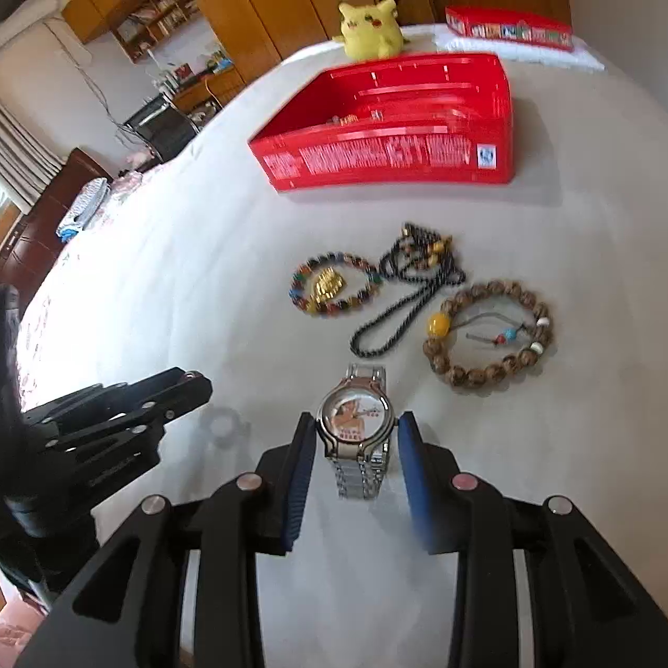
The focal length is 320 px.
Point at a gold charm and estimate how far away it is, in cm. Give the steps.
Location: (331, 283)
Edges: (313, 298), (338, 273)
Span in the image = √((338 − 313)² + (298 − 273)²) = 35 px
Physical span ≈ 2.6 cm
Depth = focal length × physical span / span in the image = 320 × 2.6 / 35 = 23.8 cm
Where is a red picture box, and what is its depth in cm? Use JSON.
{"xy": [386, 131], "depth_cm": 21.9}
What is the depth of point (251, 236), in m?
0.297
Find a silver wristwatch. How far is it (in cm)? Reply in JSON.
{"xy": [354, 415], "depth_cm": 12.7}
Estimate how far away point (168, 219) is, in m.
0.391
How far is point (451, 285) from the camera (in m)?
0.204
